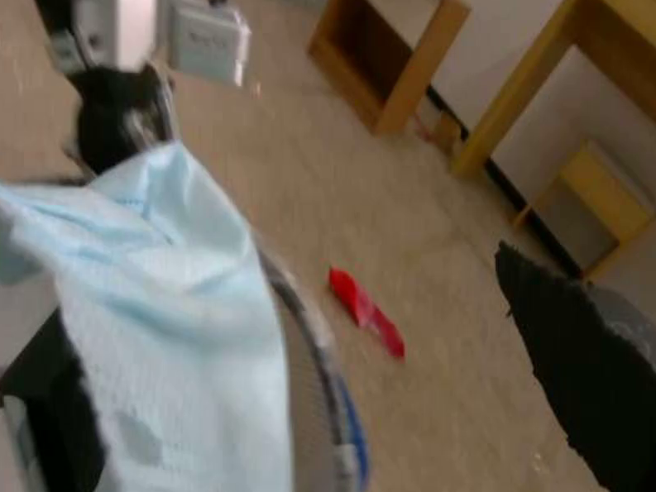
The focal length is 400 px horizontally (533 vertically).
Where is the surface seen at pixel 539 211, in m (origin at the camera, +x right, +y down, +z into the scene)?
(1.039, -0.127, 2.055)

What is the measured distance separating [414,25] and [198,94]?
0.81m

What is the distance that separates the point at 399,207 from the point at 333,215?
33.9 centimetres

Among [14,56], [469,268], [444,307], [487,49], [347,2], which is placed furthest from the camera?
[487,49]

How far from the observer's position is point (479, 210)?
5.924 ft

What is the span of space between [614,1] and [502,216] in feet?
2.40

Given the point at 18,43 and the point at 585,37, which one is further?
the point at 585,37

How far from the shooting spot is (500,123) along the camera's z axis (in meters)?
1.89

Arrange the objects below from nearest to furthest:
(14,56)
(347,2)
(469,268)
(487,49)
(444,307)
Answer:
(14,56), (444,307), (469,268), (347,2), (487,49)

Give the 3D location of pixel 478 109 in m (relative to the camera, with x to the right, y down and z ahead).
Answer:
(0.787, -0.538, 2.191)

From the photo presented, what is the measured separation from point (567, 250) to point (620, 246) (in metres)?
0.31

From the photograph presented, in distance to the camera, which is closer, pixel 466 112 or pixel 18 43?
pixel 18 43

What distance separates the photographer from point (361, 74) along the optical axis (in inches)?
67.47

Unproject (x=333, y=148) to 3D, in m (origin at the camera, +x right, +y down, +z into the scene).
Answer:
(0.016, -0.243, 1.354)

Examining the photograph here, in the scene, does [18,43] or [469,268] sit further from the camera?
[469,268]

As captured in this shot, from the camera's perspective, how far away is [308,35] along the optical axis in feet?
6.15

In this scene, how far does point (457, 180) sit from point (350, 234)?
0.92 meters

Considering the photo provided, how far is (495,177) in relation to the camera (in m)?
2.16

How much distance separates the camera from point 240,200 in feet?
3.08

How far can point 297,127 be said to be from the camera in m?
1.30

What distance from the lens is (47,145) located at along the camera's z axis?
2.338 feet

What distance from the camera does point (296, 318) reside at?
0.26 metres

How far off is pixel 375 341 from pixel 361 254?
222 mm
